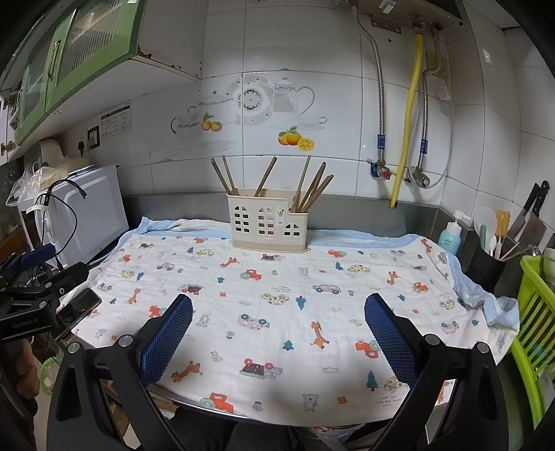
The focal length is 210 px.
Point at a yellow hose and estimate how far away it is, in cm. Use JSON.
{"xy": [407, 139], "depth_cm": 46.5}
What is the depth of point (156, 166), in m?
0.605
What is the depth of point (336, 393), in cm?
22.0
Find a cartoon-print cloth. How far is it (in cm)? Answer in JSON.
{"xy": [278, 343], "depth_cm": 30.2}
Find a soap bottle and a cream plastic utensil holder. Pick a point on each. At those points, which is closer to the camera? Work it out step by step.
Soap bottle: pixel (450, 238), depth ≈ 43.7 cm
Cream plastic utensil holder: pixel (263, 223), depth ≈ 50.8 cm
Compare the depths: 43.7 < 50.8
Closer to the camera: soap bottle
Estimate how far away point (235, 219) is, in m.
0.523
